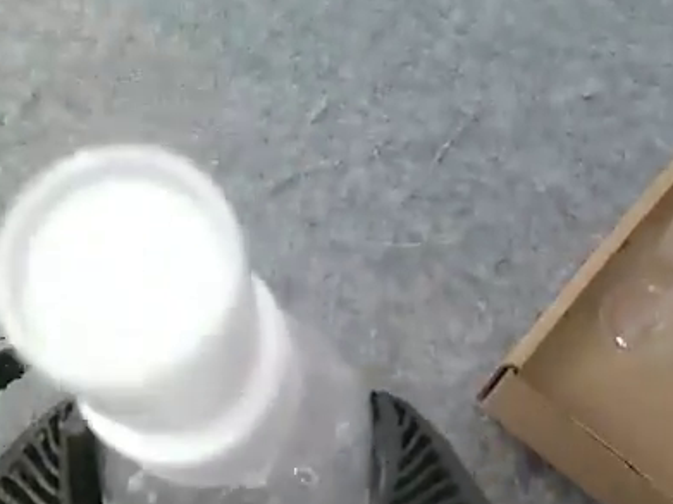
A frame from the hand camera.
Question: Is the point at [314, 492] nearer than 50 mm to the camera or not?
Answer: Nope

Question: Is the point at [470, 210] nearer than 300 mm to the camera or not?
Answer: Nope

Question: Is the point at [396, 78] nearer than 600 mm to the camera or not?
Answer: Yep

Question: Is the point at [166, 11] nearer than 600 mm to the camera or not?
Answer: Yep

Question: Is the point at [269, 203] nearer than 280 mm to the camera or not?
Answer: Nope

